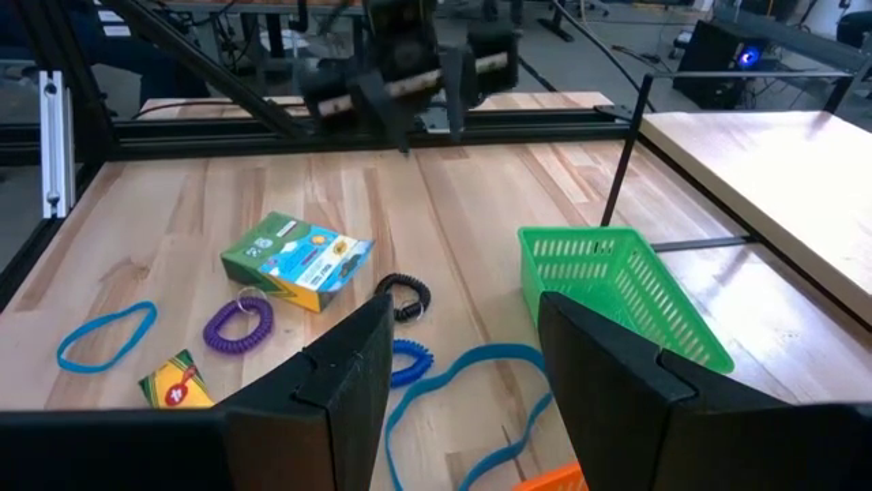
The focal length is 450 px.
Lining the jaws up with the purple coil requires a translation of 6.3 inches to the left and 5.2 inches down.
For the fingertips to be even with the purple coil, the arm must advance 7.3 inches.
